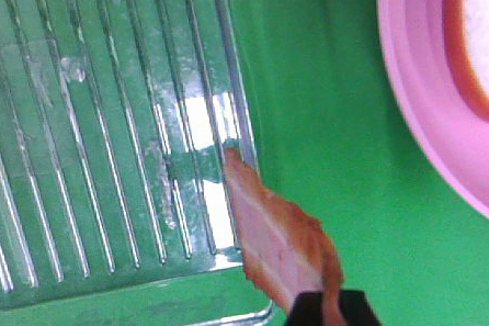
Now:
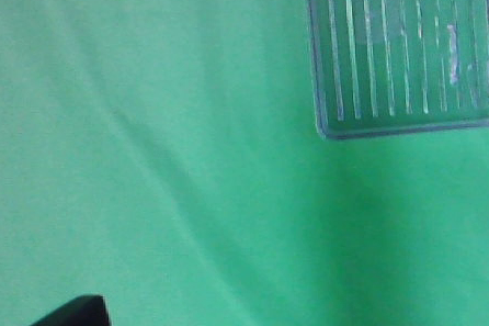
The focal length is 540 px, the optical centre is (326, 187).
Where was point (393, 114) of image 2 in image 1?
[87, 273]
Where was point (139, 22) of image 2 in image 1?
out of view
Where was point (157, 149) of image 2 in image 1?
out of view
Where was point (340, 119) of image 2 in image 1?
[8, 288]
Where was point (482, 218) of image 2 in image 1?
out of view
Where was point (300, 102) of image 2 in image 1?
out of view
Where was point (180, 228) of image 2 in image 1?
out of view
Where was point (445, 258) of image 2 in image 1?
out of view
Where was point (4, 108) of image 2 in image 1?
out of view
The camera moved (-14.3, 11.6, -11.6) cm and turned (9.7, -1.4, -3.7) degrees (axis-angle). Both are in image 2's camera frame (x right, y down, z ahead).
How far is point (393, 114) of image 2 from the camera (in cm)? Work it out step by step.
Match in image 1: (87, 273)
Lens distortion: small
With the camera's turn undone = (87, 273) rotated by (-9.7, 1.4, 3.7) degrees = (85, 353)
Parallax in x = 85 - 393 = -308 px
Pixels from centre = 85 - 326 = -241 px
Depth = (focal length * move right - pixels from centre * move ahead) / parallax = (540 * (-14.3) - (-241) * (-11.6)) / (-308) = (-7722 - 2795.6) / (-308) = -10517.6 / (-308) = 34.1 cm
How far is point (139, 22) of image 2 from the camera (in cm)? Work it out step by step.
Match in image 1: out of view, so can't triangulate
Depth by eye ~ 33.1 cm
